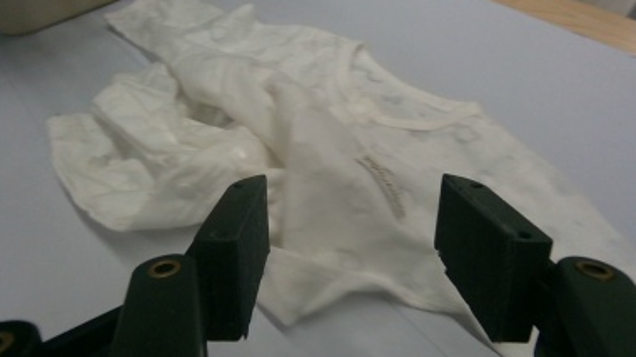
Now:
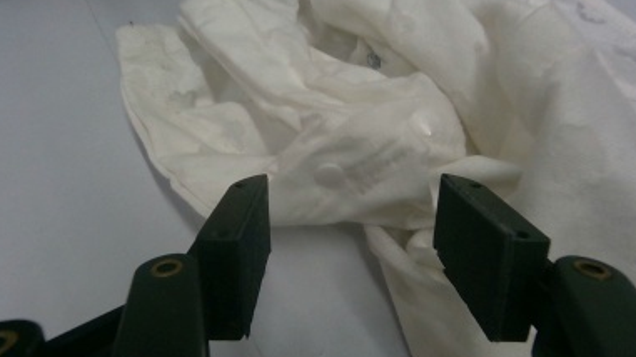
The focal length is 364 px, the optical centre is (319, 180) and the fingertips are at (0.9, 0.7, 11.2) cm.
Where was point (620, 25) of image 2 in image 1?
[391, 83]
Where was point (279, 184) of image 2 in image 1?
[155, 200]
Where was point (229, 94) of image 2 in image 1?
[132, 154]
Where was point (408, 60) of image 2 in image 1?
[237, 119]
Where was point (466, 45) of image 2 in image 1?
[262, 108]
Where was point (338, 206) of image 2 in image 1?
[196, 210]
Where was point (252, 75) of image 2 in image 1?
[141, 139]
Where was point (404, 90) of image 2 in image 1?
[231, 136]
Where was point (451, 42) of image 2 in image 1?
[254, 107]
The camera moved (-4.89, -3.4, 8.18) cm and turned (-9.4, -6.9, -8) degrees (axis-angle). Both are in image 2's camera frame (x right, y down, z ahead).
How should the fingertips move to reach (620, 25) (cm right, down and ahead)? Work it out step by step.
In image 1: (391, 83)
Lens distortion: small
Corrected for the turn = (391, 83) rotated by (9.4, 6.9, 8) degrees = (462, 26)
Disparity in x = 462 - 620 = -158 px
Pixels from centre = 462 - 319 = 143 px
Depth = (focal length · move right - pixels from centre · move ahead) / disparity = (364 · (-4.89) - 143 · 8.18) / (-158) = (-1779.96 - 1169.74) / (-158) = -2949.7 / (-158) = 18.7 cm
Right of the camera ≈ 15.6 cm
Down from the camera ≈ -8.1 cm
Offset = (right, down, depth) - fingertips = (15.6, -8.1, 18.7) - (0.9, 0.7, 11.2) = (14.7, -8.8, 7.5) cm
Between the fingers? no
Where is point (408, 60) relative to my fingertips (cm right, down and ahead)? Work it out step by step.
In image 1: (237, 119)
Lens distortion: small
Corrected for the turn = (237, 119) rotated by (9.4, 6.9, 8) degrees = (293, 49)
Disparity in x = 293 - 408 = -115 px
Pixels from centre = 293 - 319 = -26 px
Depth = (focal length · move right - pixels from centre · move ahead) / disparity = (364 · (-4.89) - (-26) · 8.18) / (-115) = (-1779.96 - (-212.68)) / (-115) = -1567.28 / (-115) = 13.6 cm
Right of the camera = (x - centre x) · depth / focal length = (408 - 319) · 13.6 / 364 = 3.3 cm
Down from the camera = (y - centre y) · depth / focal length = (60 - 180) · 13.6 / 364 = -4.5 cm
Offset = (right, down, depth) - fingertips = (3.3, -4.5, 13.6) - (0.9, 0.7, 11.2) = (2.4, -5.2, 2.4) cm
Between the fingers? no
